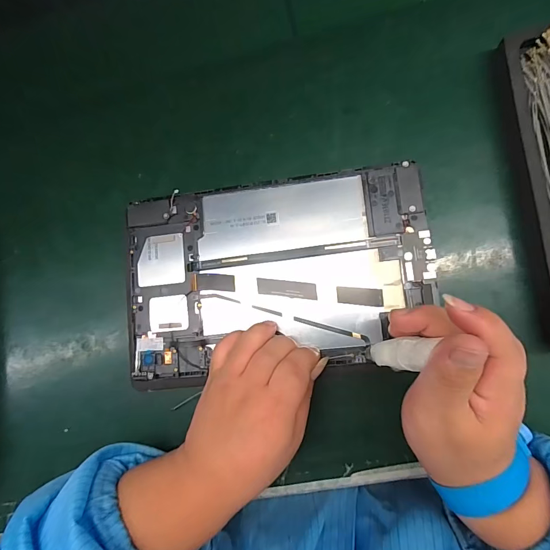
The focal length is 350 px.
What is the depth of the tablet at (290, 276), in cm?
27.4
